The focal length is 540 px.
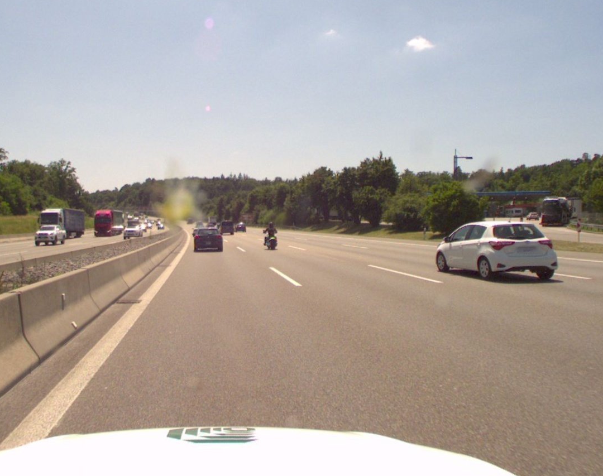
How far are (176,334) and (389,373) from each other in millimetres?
3302

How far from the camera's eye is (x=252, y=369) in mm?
5755

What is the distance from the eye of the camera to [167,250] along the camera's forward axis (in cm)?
2832

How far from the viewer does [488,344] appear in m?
7.29

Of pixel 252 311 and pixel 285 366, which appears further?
pixel 252 311

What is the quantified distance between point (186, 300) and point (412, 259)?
1361cm

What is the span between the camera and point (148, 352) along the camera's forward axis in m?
6.37

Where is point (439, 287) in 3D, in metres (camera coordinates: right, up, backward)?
(2.99, -1.10, -13.26)

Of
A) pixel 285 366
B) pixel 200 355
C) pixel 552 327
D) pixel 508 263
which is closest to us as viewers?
pixel 285 366

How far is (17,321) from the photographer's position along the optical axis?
548 centimetres

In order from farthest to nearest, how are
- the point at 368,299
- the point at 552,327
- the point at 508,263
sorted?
the point at 508,263, the point at 368,299, the point at 552,327

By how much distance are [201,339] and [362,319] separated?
282 cm

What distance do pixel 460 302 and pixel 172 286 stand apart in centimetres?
689

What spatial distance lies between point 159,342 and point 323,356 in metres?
2.14

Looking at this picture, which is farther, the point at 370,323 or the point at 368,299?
the point at 368,299

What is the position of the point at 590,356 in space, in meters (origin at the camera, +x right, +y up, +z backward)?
(3.05, -1.27, -6.64)

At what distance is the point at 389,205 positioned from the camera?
69121mm

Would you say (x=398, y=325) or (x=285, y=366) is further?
(x=398, y=325)

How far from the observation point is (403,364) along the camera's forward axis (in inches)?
242

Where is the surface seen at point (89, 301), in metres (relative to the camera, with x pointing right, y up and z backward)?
(-3.66, -1.08, -8.78)

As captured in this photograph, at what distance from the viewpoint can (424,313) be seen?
9537 millimetres

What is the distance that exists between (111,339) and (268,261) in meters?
15.6

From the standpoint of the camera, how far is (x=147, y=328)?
7895mm
